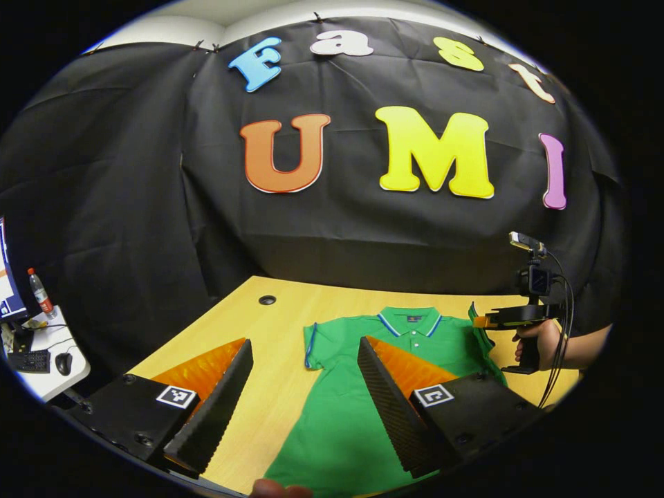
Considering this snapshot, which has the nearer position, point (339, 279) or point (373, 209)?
point (373, 209)

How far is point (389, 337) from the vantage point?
0.46 metres

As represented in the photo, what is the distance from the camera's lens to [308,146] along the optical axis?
0.61 meters

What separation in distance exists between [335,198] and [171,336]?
0.84 metres

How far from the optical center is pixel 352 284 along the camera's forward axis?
70.9 centimetres

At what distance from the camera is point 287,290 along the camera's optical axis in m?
0.69

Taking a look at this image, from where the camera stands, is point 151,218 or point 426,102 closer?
point 426,102

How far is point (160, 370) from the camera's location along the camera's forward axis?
0.28 metres

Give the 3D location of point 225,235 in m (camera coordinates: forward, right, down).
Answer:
(0.748, -0.393, -0.058)

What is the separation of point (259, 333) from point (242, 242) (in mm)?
401

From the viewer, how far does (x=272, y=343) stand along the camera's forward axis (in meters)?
0.44

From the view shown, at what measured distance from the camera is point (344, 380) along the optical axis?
0.34m

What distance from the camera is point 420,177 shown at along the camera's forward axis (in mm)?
562

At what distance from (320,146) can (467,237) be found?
53.3 centimetres

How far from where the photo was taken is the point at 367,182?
0.61 meters

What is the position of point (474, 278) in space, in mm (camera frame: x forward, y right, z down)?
(594, 456, 102)

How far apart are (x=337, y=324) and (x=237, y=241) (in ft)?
1.60

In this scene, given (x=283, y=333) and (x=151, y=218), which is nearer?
(x=283, y=333)

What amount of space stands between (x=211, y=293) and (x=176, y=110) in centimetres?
90.1

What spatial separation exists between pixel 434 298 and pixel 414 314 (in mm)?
127

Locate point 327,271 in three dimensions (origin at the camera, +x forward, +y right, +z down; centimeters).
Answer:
(71.2, -1.4, 8.3)
